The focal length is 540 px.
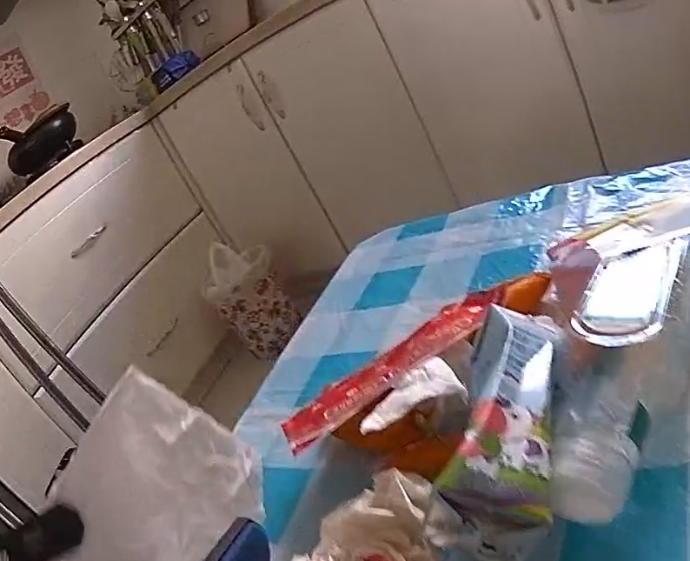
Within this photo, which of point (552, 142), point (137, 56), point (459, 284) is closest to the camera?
point (459, 284)

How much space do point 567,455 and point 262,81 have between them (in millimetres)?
1296

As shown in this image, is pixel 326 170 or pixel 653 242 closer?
pixel 653 242

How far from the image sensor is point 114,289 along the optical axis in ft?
4.30

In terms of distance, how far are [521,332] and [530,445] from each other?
6.5 centimetres

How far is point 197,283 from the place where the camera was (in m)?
1.54

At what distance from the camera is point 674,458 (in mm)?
195

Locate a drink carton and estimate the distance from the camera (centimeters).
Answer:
[509,446], 18.1 centimeters

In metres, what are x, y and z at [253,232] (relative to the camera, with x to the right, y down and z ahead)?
(-0.282, -0.149, 1.612)

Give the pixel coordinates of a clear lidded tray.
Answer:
(622, 307)

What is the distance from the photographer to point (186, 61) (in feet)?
4.79

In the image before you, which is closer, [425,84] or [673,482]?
[673,482]

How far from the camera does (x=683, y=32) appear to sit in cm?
80.5

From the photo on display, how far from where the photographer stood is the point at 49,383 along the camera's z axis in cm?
74.3

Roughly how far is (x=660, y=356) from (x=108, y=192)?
4.648 ft

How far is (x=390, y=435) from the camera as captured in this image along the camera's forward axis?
0.27m

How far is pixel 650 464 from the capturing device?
0.656 feet

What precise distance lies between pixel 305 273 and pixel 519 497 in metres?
1.48

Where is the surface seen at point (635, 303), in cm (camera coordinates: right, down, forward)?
(13.2, 0.8, 21.9)
